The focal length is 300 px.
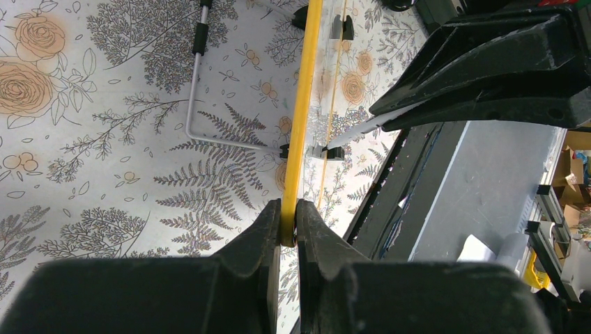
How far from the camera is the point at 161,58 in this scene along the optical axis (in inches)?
10.11

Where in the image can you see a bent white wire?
[212,140]

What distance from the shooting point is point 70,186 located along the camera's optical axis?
224mm

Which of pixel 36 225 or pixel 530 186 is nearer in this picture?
pixel 36 225

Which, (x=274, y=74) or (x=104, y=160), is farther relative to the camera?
(x=274, y=74)

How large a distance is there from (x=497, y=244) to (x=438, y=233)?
9.71 inches

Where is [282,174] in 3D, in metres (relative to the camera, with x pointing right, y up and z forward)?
(-0.016, -0.004, 0.331)

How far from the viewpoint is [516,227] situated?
0.71 metres

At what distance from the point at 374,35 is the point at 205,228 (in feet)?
1.08

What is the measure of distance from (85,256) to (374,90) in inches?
14.59

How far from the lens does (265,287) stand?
78 mm

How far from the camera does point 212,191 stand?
28.7cm

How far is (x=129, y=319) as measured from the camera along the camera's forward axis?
0.03m

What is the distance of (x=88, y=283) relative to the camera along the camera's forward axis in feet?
0.11

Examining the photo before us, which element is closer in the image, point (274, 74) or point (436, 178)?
point (274, 74)

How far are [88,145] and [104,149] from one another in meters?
0.01

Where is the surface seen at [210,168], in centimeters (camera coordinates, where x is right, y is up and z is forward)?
(-8.2, 0.2, 28.5)

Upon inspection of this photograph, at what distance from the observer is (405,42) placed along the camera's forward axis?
1.461 ft
